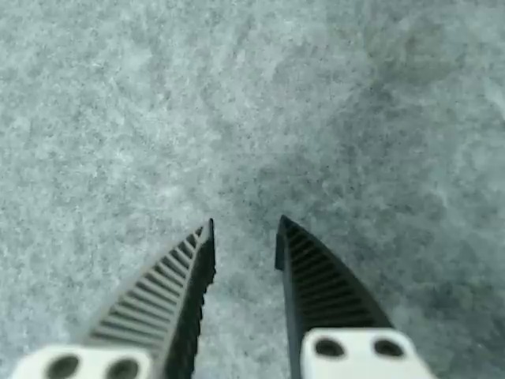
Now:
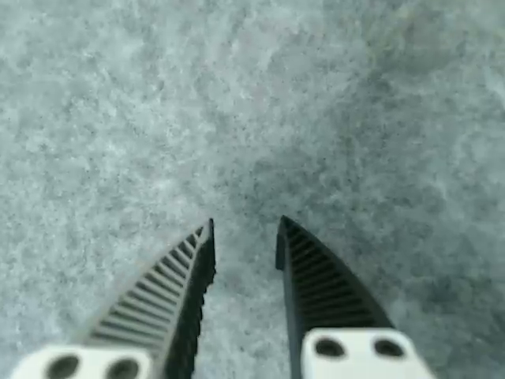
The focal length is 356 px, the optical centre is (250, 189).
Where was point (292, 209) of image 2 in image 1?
[295, 216]
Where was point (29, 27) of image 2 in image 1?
[39, 37]
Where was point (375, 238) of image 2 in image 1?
[378, 245]
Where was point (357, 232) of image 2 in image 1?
[359, 239]
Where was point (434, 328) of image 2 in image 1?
[436, 333]
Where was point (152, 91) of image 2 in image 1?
[159, 100]
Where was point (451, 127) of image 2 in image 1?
[452, 136]
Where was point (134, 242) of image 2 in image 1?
[140, 248]
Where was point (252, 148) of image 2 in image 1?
[256, 156]
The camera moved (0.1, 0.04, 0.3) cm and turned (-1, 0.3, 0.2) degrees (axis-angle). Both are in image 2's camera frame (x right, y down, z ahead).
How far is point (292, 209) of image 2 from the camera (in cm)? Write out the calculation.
In image 1: (295, 216)
Lens distortion: small
With the camera's turn undone = (295, 216) rotated by (1, -0.3, -0.2) degrees = (293, 210)
Parallax in x = 293 − 292 = 1 px, too small to triangulate
Estimated depth ≈ 13.8 cm
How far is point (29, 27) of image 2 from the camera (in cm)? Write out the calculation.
In image 1: (39, 37)
Lens distortion: small
With the camera's turn undone = (39, 37) rotated by (1, -0.3, -0.2) degrees = (34, 30)
Parallax in x = 34 − 29 = 5 px, too small to triangulate
Estimated depth ≈ 16.6 cm
